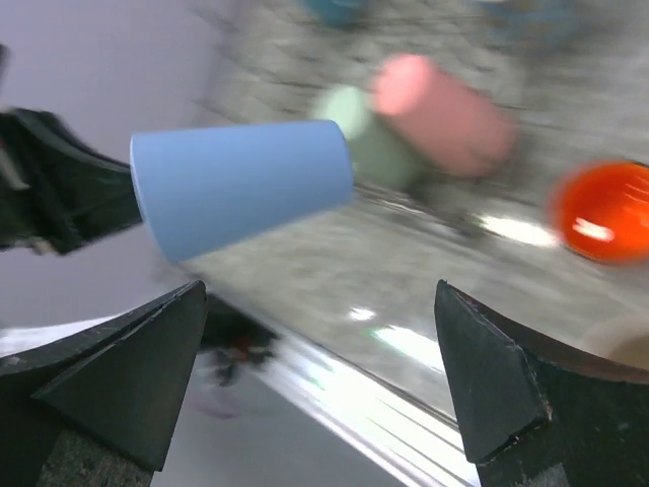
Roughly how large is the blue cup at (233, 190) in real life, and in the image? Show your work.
Actual span ≈ 13.1 cm
Endpoints: (138, 199), (352, 181)
Span in the image = √((352 - 138)² + (199 - 181)²) = 215 px
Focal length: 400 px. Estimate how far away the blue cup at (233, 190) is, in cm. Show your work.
Distance from the camera = focal length · actual span / span in the image = 400 · 13.1 / 215 = 24.4 cm
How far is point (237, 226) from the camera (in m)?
0.247
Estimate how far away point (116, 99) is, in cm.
71.7
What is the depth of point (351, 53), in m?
0.638
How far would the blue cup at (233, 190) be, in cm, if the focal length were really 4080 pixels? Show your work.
Distance from the camera = focal length · actual span / span in the image = 4080 · 13.1 / 215 = 248.6 cm
